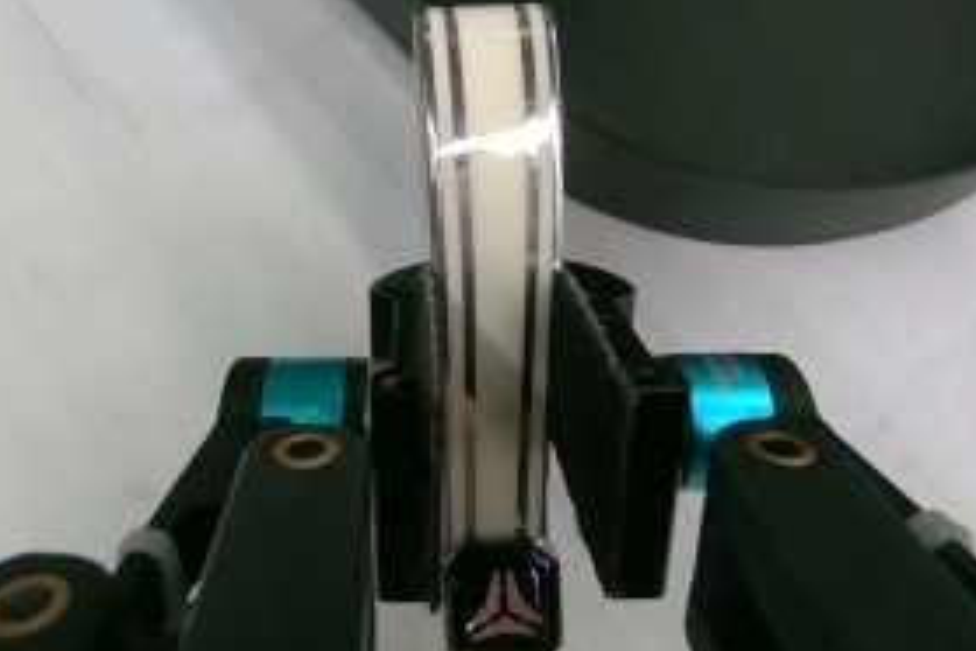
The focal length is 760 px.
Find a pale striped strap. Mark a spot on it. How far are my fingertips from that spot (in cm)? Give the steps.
Where the fingertips would meet: at (475, 344), depth ≈ 11.2 cm
Pale striped strap: at (484, 47), depth ≈ 9.0 cm
Forward = object depth - fingertip depth = 9.0 - 11.2 = -2.2 cm
Right of the fingertips ≈ -0.1 cm
Down from the fingertips ≈ -3.7 cm
Distance = √(forward² + right² + down²) = √((-2.2)² + (-0.1)² + (-3.7)²) = 4.3 cm
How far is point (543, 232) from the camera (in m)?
0.093
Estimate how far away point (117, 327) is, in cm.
15.4
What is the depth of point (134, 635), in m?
0.058
